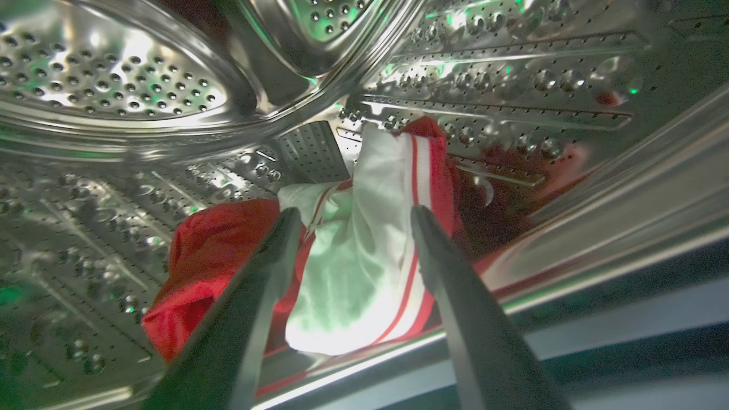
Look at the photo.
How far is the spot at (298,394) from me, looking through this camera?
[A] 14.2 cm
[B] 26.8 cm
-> [A] 14.2 cm
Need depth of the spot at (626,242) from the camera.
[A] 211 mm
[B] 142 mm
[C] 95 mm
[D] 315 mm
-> [C] 95 mm
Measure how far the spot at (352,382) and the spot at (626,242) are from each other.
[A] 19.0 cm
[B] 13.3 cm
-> [B] 13.3 cm
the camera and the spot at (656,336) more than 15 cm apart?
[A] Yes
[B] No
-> [B] No
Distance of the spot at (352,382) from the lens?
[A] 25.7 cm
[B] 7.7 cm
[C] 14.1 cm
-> [C] 14.1 cm
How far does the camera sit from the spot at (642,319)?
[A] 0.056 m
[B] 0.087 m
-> [B] 0.087 m
